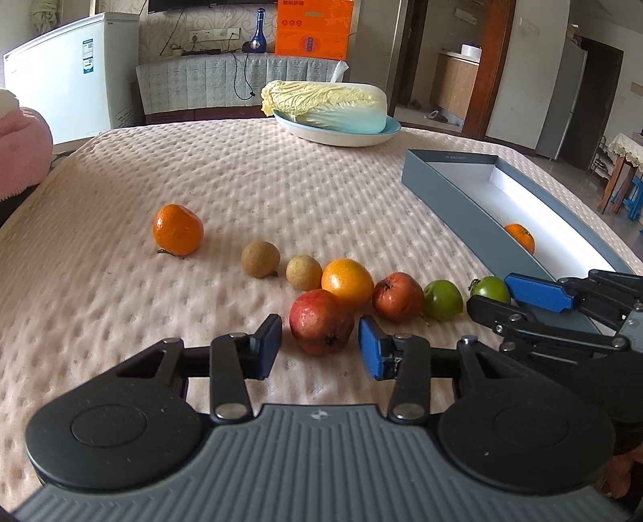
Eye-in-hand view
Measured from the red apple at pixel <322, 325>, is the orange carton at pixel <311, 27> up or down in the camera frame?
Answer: Up.
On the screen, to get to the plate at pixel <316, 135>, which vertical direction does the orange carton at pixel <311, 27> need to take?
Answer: Down.
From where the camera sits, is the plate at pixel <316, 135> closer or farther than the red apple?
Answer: Farther.
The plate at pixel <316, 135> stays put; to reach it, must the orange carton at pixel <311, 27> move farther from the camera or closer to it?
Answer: Closer.
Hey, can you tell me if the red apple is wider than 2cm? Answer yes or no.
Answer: Yes.
